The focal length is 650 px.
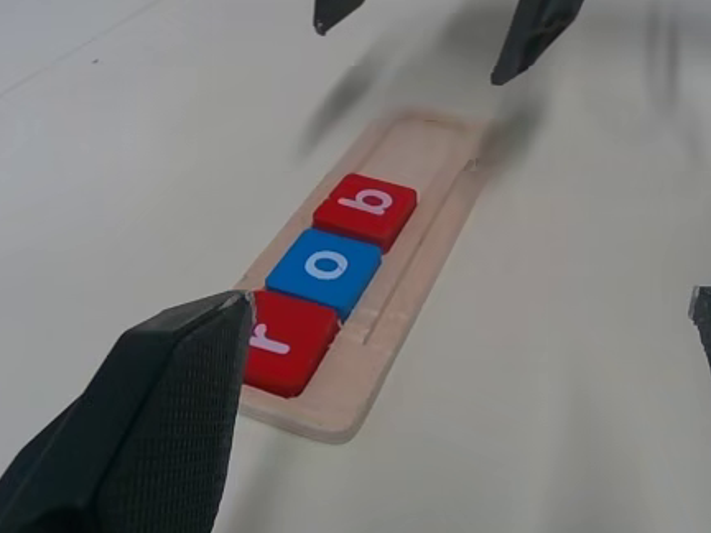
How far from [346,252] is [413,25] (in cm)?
21.2

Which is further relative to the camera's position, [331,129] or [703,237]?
[331,129]

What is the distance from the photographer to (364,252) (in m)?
0.221

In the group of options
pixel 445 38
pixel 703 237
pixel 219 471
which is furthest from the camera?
pixel 445 38

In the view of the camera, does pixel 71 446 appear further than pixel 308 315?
No

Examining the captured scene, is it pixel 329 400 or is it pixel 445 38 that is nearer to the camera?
pixel 329 400

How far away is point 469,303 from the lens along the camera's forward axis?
21.6 cm

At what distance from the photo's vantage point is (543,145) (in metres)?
0.281

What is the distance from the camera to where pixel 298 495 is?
172 mm

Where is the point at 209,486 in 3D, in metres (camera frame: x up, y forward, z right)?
(-0.029, 0.087, -0.019)

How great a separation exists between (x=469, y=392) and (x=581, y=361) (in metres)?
0.037

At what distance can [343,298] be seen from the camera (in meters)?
0.206

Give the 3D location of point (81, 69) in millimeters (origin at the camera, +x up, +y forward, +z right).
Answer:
(107, 362, -147)

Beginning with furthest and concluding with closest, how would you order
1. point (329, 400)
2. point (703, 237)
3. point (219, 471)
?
point (703, 237) → point (329, 400) → point (219, 471)

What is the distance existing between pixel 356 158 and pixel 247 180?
0.152 ft

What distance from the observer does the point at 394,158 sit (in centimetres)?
27.5

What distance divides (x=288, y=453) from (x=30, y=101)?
0.255 m

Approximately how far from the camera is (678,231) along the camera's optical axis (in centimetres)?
23.5

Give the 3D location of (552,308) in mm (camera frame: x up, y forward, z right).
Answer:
(-14, 211, 66)

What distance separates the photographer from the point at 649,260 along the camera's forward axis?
0.224m

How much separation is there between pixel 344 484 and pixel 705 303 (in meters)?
0.109

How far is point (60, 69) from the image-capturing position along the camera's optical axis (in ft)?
1.192

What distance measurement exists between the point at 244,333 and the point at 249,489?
0.283ft
